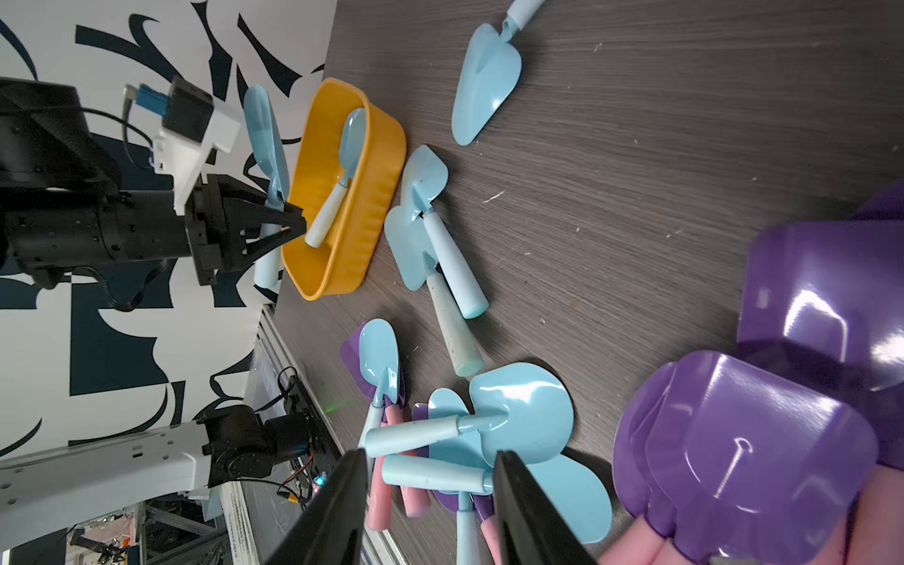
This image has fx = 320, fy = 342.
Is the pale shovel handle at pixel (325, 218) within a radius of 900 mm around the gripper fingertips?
Yes.
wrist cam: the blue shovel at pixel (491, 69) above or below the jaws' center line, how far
120 mm up.
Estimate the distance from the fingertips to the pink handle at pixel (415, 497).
Approx. 254 mm.
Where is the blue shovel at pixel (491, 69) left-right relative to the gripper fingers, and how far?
44 mm to the right.
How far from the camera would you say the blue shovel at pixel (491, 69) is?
Approx. 262 mm.
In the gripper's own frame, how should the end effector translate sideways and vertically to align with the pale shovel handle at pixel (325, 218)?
163 mm to the left, then 37 mm down.
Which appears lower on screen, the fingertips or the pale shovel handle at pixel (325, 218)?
The fingertips.
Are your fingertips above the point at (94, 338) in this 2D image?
No.
